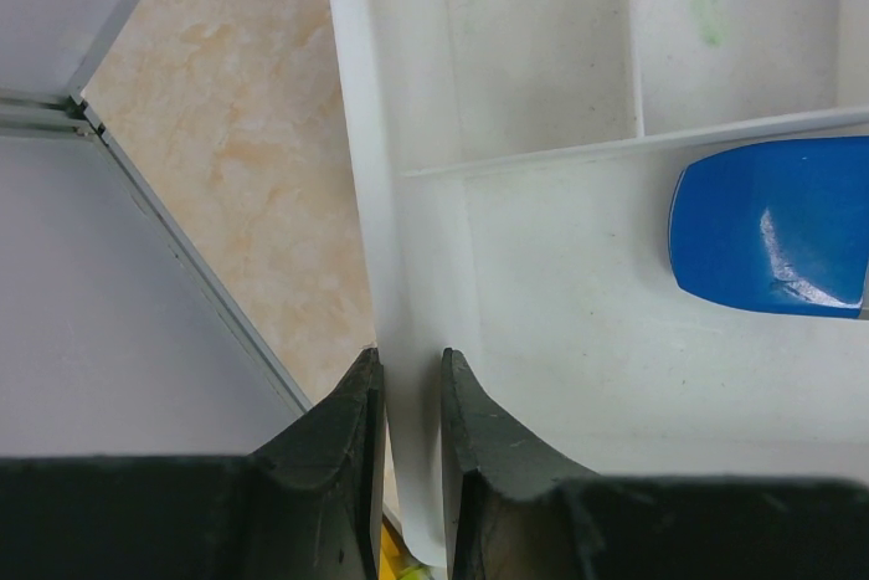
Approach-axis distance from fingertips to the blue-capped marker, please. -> around 0.015 m
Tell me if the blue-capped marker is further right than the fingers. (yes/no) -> yes
